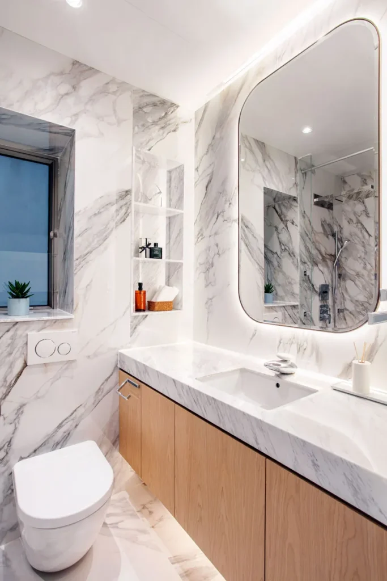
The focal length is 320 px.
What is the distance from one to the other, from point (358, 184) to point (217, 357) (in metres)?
1.08

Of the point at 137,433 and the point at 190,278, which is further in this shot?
the point at 190,278

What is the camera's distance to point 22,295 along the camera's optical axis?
1749 millimetres

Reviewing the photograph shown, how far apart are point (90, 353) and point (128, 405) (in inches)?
14.3

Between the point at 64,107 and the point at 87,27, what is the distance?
383mm

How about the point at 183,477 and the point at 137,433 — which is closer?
the point at 183,477

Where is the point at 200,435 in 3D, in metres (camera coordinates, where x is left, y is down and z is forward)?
(-0.03, 0.56, 1.23)

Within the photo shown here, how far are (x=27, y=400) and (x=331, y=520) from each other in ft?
4.76

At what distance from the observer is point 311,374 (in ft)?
4.72

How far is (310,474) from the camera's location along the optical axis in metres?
0.83

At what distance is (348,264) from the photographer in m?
1.30

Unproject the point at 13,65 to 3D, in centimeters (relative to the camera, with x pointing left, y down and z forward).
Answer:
(89, -111, 158)

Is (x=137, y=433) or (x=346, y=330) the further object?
(x=137, y=433)

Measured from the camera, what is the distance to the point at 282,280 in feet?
5.23

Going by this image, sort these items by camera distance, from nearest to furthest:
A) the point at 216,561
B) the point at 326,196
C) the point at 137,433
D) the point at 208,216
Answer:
1. the point at 216,561
2. the point at 326,196
3. the point at 137,433
4. the point at 208,216

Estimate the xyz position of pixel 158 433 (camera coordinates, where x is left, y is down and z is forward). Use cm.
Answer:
(16, 66, 149)

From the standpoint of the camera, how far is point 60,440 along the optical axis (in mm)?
1726

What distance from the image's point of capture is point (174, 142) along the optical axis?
2.17 meters

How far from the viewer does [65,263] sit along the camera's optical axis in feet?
6.32

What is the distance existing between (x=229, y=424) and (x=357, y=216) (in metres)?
0.94

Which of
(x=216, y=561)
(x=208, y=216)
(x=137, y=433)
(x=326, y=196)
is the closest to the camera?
(x=216, y=561)

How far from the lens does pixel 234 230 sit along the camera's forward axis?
1899 millimetres

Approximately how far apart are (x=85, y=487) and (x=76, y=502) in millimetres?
99
